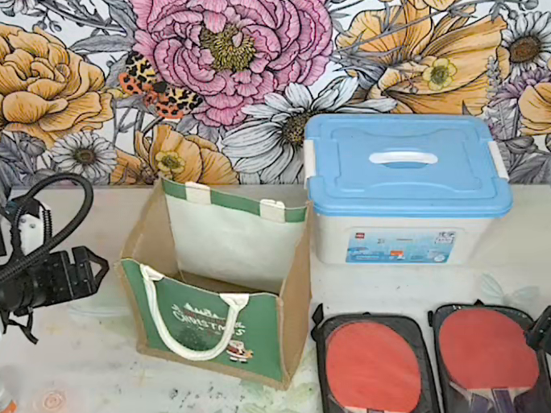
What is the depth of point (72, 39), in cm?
103.7
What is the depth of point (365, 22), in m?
1.014
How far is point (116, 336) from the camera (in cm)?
102.2
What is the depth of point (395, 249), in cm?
107.1
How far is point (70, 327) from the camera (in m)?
1.033
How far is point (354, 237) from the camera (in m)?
1.040
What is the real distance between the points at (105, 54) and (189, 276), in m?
0.410
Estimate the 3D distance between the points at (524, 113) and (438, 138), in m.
0.195
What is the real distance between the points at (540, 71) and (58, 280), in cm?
88.0
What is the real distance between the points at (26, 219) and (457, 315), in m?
0.699
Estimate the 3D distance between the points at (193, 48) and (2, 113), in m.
0.388
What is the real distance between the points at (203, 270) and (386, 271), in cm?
33.5
